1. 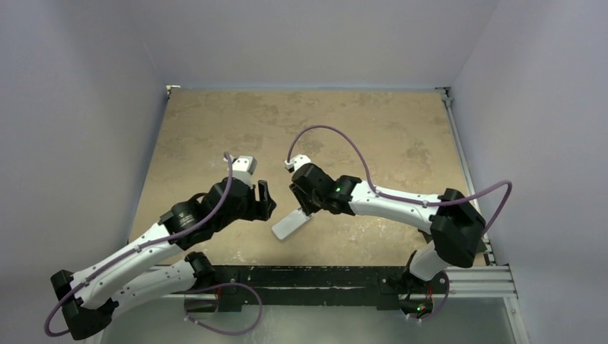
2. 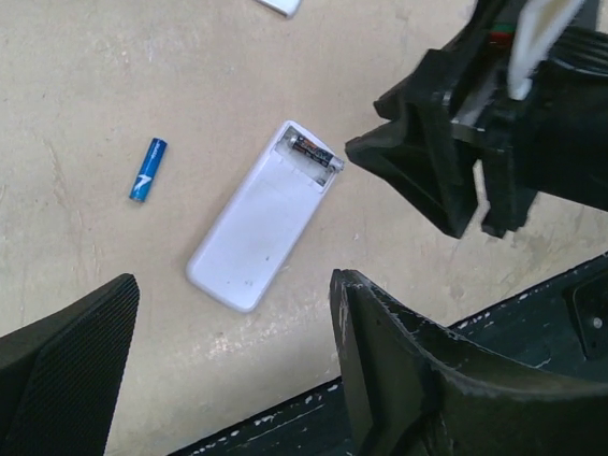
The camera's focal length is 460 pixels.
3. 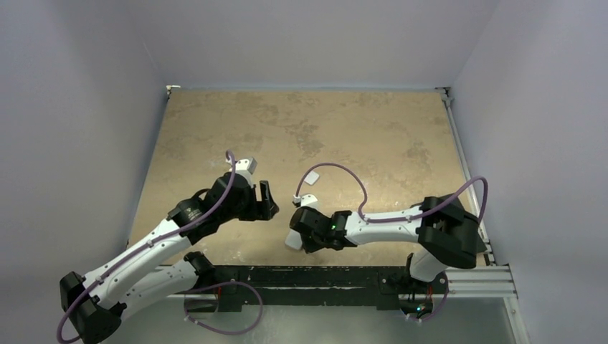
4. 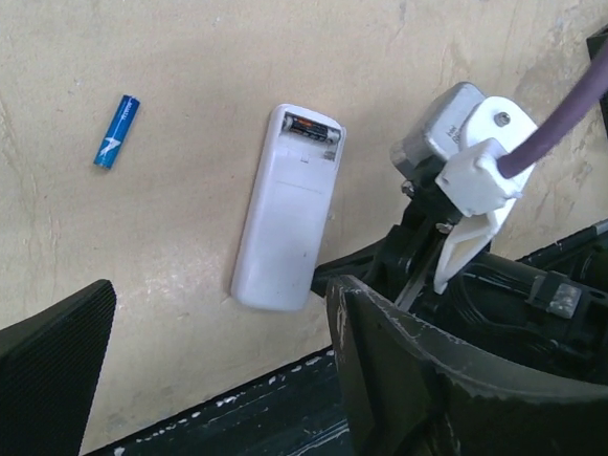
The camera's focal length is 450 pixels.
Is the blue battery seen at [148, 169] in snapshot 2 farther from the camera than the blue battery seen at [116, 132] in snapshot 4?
yes
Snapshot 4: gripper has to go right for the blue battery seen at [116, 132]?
no
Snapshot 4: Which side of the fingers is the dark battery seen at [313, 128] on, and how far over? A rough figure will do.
49mm to the right
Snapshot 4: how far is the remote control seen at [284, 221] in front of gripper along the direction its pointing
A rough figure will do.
around 109mm
